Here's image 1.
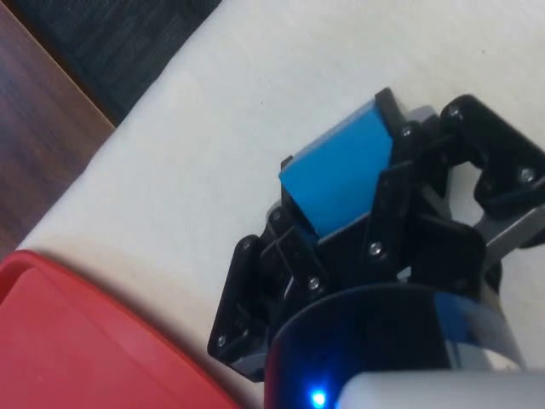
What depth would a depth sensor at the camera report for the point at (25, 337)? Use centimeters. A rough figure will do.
35 cm
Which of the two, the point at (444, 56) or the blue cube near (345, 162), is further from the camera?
the point at (444, 56)
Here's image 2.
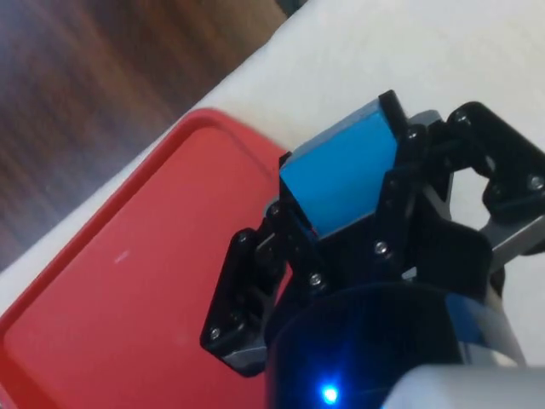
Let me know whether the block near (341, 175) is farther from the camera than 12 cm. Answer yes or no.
yes
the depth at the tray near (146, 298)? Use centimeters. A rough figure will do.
44 cm
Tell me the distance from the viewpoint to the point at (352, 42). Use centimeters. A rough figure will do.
34 cm
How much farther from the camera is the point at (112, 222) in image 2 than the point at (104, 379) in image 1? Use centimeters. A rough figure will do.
9 cm
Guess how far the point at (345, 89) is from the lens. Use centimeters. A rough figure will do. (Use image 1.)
26 cm
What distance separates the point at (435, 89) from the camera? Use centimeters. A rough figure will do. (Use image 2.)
34 cm
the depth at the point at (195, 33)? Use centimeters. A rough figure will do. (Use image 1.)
27 cm
